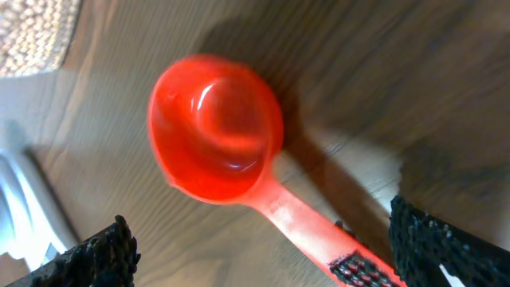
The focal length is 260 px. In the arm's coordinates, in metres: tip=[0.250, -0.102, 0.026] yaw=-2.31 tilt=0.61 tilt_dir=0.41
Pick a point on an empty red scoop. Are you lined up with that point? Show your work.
Empty red scoop: pixel (217, 127)
Where the gripper would land if it went straight down: (297, 199)
Error right in the image ≈ -0.042 m
Error up in the image ≈ 0.035 m
Image right, in the arm's axes = (cos(yaw), sin(yaw)) = (cos(-2.31), sin(-2.31)) = (-0.674, -0.739)
Image up, in the arm's axes = (-sin(yaw), cos(yaw)) = (0.739, -0.674)
Move = error right × image right + error up × image up = -0.042 × (-0.674, -0.739) + 0.035 × (0.739, -0.674) = (0.054, 0.007) m
Target = tip + move = (0.250, -0.102) + (0.054, 0.007) = (0.304, -0.095) m
Length of the move = √(0.054² + 0.007²) = 0.054 m
Lined up (within 0.02 m)? 0.054 ≥ 0.02, so no
